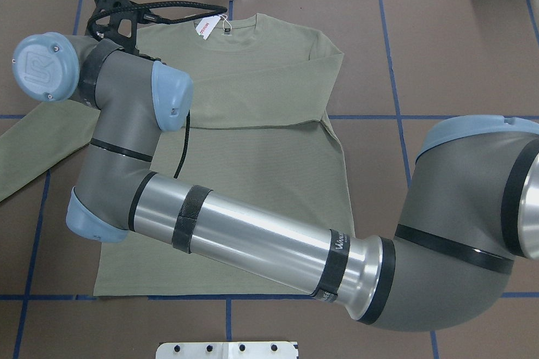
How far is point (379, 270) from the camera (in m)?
0.38
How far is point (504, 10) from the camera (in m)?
1.02
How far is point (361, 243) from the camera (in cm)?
41.3
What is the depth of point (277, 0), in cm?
102.6
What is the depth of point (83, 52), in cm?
43.5
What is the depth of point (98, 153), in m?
0.43
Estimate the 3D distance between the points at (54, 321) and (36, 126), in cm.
43.4
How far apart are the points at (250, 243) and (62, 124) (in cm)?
66.3
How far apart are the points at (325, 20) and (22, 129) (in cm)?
79.7
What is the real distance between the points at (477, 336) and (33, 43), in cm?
88.9
